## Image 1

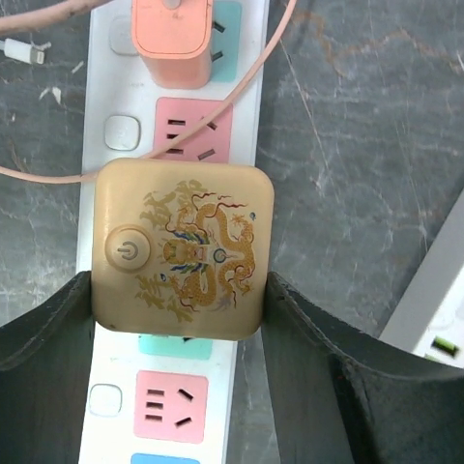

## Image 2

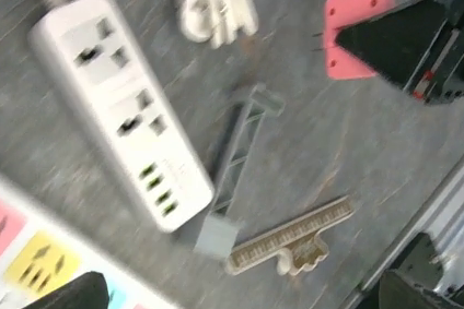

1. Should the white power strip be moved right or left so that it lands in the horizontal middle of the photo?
Right
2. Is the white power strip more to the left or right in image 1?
Left
